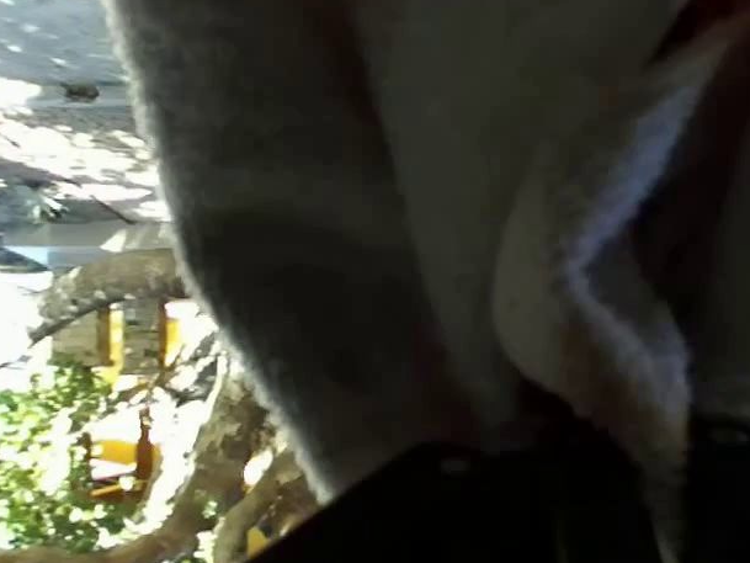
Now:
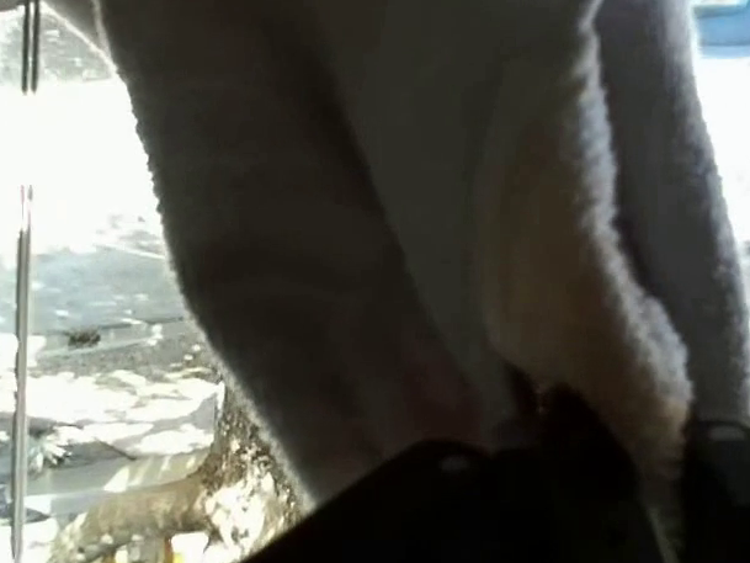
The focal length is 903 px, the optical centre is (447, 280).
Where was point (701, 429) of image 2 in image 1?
on the gripper
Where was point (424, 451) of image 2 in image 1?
on the gripper
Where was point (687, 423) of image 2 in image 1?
on the gripper
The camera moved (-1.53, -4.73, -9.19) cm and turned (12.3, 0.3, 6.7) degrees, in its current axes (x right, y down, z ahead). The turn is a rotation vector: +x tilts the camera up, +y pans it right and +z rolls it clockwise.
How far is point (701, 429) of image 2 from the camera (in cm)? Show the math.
In image 1: it moves with the camera, so can't triangulate
Estimated depth: about 13.1 cm
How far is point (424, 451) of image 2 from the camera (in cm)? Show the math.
In image 1: it moves with the camera, so can't triangulate
Estimated depth: about 12.2 cm
